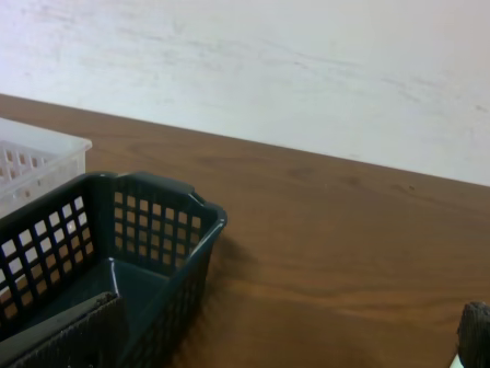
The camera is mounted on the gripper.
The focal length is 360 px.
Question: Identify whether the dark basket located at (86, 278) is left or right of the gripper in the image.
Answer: Left

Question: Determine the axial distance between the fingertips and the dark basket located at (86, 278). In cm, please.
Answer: 17.4 cm

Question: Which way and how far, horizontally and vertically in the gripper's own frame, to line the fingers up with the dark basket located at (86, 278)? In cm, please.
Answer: Left 17.6 cm, down 12.0 cm

